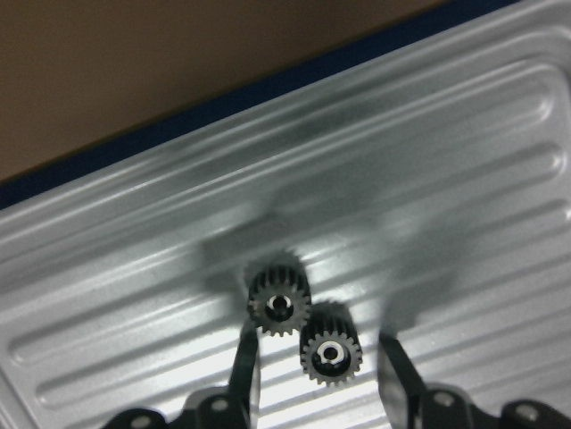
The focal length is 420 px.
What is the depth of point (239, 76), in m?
0.133
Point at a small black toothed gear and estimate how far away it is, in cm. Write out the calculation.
Location: (330, 348)
Opposite edges: (331, 302), (331, 383)
Size in pixels = 383 - 302 = 81 px
True size ≈ 2.7 cm
Depth = focal length * true size / size in pixels = 420 * 2.7 / 81 = 14.0 cm
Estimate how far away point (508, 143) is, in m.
0.136
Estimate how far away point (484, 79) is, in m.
0.131
